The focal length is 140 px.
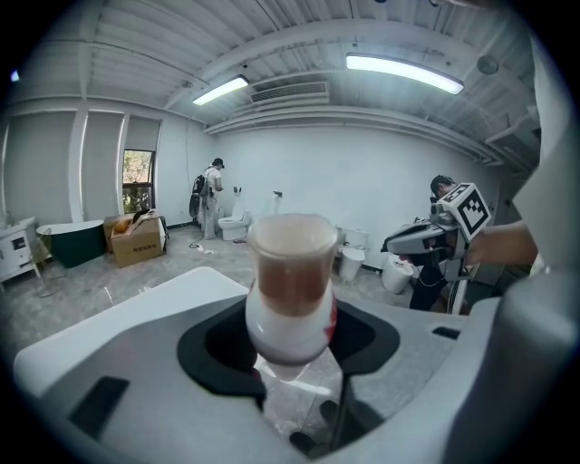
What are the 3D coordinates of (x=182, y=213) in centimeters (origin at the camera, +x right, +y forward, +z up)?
(-279.1, 305.9, 38.6)

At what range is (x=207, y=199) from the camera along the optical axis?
2460mm

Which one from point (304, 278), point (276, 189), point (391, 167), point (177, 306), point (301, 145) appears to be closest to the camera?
point (304, 278)

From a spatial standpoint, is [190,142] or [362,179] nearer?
[362,179]

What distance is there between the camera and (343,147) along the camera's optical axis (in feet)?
7.07

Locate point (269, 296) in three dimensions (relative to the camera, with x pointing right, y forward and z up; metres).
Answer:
(-0.011, 0.071, -0.038)

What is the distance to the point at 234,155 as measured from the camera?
3.15 meters

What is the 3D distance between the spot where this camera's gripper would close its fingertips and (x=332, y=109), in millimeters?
2580

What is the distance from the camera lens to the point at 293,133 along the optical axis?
8.075ft

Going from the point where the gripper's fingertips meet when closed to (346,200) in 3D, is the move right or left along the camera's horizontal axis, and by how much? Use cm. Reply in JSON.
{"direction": "right", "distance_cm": 103.2}

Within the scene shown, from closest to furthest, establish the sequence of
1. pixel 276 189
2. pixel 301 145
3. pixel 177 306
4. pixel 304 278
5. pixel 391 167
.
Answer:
pixel 304 278 < pixel 177 306 < pixel 391 167 < pixel 301 145 < pixel 276 189

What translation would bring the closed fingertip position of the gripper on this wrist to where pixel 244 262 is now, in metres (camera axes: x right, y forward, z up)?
(-0.733, 2.013, -0.503)

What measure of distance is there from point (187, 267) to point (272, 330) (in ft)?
7.28

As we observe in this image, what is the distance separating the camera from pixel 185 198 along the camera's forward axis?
3.04 m

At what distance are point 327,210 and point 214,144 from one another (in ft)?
12.00

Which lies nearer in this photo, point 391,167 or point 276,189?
point 391,167

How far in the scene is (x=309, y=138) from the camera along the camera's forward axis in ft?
7.74

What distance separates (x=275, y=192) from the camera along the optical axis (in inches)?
109.83

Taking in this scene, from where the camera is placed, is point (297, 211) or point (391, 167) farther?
point (297, 211)

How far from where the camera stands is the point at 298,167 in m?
2.57

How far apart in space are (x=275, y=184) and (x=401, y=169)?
2.44 m

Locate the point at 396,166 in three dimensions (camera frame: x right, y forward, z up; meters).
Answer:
(1.827, 1.858, 1.053)

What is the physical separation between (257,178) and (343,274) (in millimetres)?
2637

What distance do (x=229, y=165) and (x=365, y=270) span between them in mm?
4018

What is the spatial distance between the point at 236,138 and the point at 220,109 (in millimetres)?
827

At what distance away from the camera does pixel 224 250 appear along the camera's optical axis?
2.36 metres

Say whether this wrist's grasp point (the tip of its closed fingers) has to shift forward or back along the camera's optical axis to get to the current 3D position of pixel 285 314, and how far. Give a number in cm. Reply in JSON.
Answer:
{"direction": "back", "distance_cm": 3.9}
